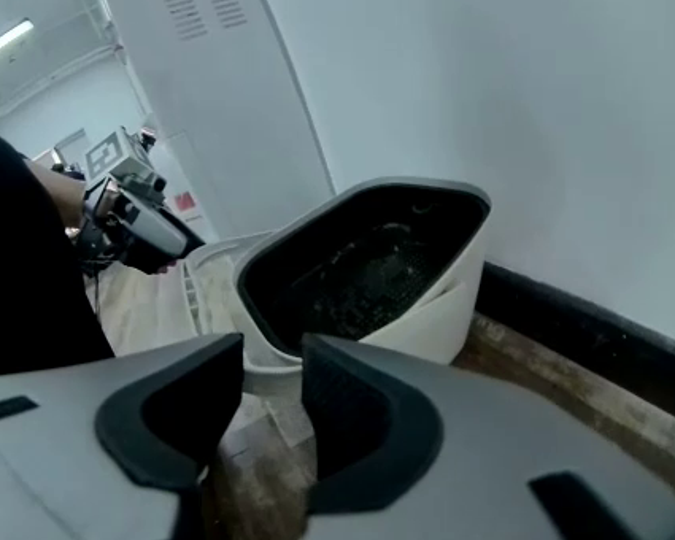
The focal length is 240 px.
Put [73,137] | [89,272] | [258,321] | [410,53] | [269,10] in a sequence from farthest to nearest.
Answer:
[73,137]
[89,272]
[269,10]
[410,53]
[258,321]

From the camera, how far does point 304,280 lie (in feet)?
1.084

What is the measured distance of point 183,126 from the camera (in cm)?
30.7

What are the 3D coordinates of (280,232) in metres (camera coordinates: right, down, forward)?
(-0.074, -0.048, 0.307)

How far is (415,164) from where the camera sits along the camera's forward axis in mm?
342

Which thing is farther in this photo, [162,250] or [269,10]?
[269,10]

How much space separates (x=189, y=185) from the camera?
0.363 metres

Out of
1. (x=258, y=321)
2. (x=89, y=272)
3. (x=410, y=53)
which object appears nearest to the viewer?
(x=258, y=321)

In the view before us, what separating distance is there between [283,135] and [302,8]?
0.792ft

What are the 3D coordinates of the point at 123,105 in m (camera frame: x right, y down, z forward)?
(-3.501, -2.690, 2.351)

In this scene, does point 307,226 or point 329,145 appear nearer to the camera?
point 307,226

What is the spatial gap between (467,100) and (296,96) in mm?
333

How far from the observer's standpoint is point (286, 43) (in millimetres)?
332

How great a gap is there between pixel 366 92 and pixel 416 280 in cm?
28.0

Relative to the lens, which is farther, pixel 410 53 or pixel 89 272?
pixel 89 272

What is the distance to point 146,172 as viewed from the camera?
0.734 feet

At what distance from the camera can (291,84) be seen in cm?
38.4

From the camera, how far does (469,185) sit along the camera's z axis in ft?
0.872

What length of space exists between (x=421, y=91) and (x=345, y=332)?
0.987ft

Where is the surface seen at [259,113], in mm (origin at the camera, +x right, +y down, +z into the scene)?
(-137, -297, 376)

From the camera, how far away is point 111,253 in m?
0.215

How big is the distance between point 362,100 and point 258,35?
0.249 metres

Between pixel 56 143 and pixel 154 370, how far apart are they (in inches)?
212.24
